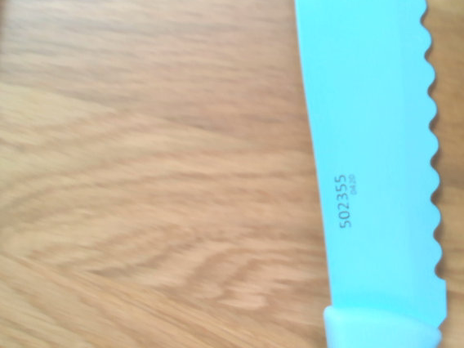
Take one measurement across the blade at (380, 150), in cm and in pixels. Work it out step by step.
Physical size ≈ 3.4 cm
Edge pixels: (314, 156), (437, 145)
Apparent size = sqrt((437 - 314)^2 + (156 - 145)^2) = 123 px
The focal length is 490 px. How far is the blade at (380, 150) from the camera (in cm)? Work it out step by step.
Depth = focal length * physical size / apparent size = 490 * 3.4 / 123 = 13.5 cm
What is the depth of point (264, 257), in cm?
14.1
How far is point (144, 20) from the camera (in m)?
0.139
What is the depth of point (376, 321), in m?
0.130
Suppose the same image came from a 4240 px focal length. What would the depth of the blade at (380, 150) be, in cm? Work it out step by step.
Depth = focal length * physical size / apparent size = 4240 * 3.4 / 123 = 117.2 cm
